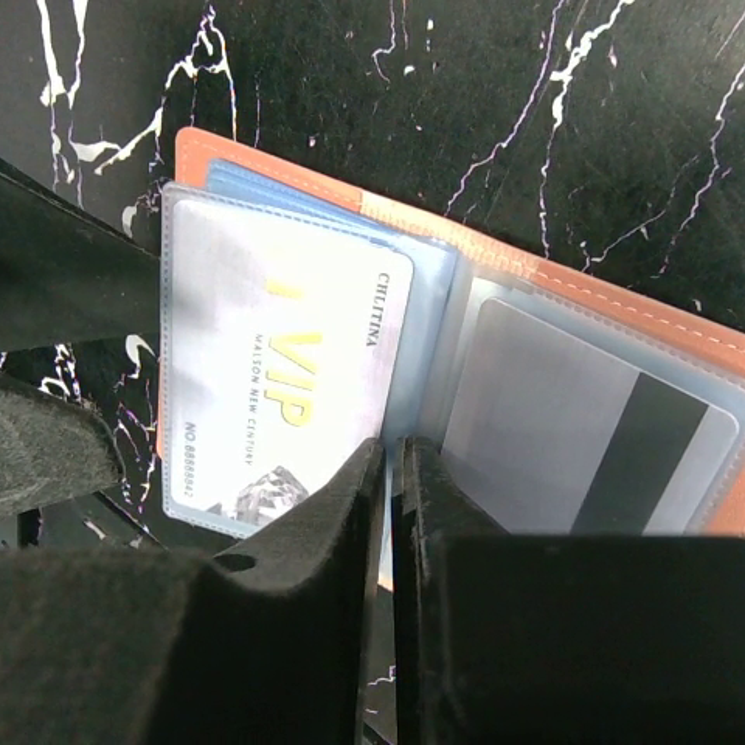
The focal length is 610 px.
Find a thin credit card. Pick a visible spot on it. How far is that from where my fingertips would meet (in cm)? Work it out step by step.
Where the fingertips would meet: pixel (389, 447), depth ≈ 14.9 cm
Thin credit card: pixel (568, 441), depth ≈ 12.3 cm
Ahead = object depth - fingertip depth = 12.3 - 14.9 = -2.6 cm
Right of the fingertips ≈ 3.7 cm
Down from the fingertips ≈ -0.4 cm
Total distance = √(ahead² + right² + down²) = √((-2.6)² + 3.7² + (-0.4)²) = 4.5 cm
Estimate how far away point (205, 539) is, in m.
0.214
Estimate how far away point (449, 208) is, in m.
0.130
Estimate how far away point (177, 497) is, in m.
0.169
